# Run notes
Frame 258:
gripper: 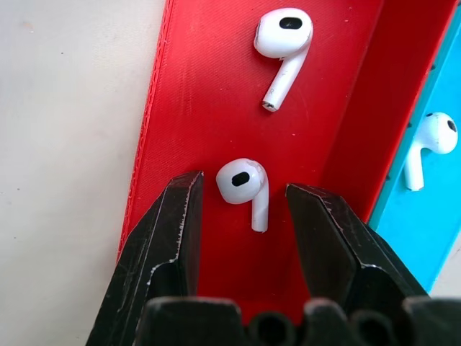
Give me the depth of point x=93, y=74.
It's 9.2 cm away.
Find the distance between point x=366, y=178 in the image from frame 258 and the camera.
Its depth is about 8.5 cm.
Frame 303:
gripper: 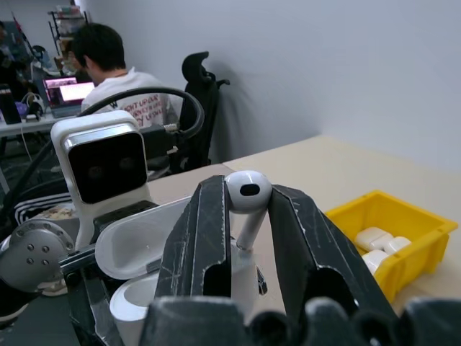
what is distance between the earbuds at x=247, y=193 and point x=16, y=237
Roughly 21.5 cm.
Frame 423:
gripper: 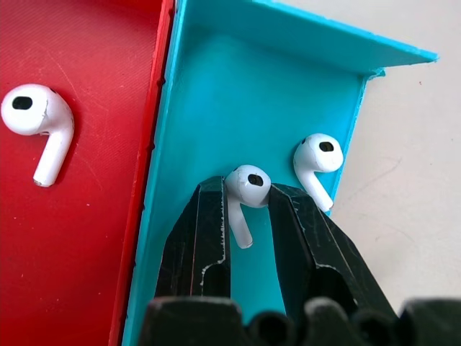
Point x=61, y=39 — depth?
Somewhere near 9.7 cm.
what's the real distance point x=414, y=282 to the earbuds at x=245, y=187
Straight line: 9.3 cm.
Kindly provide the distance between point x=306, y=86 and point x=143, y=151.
6.7 cm or so.
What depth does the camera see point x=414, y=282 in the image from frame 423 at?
Close to 12.5 cm.
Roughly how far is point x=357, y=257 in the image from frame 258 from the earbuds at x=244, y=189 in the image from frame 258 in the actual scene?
I get 4.1 cm.
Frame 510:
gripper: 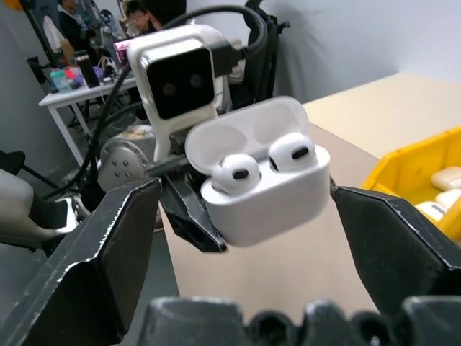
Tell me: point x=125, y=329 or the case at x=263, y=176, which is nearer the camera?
It's point x=125, y=329.
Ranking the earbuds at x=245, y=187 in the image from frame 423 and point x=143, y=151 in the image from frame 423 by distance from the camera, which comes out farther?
Farther: the earbuds at x=245, y=187 in the image from frame 423
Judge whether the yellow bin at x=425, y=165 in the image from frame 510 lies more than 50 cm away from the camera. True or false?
False.
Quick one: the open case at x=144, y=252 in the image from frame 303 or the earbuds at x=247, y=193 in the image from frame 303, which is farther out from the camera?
The open case is the more distant one.
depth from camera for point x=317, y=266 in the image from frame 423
Point x=317, y=266 in the image from frame 423 sits about 6.1 cm away.
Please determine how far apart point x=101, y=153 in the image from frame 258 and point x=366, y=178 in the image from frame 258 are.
~8.6 cm
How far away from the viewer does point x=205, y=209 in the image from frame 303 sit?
It's roughly 7.3 cm from the lens.
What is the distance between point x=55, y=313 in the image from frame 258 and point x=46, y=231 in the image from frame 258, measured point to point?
~3.4 cm
